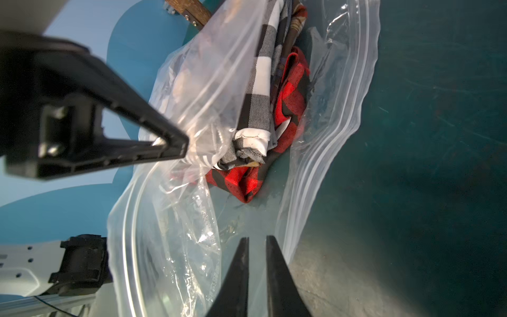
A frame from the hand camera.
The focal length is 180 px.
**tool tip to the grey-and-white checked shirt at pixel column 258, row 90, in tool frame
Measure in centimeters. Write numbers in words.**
right: zero centimetres, up: six centimetres and forward: thirteen centimetres

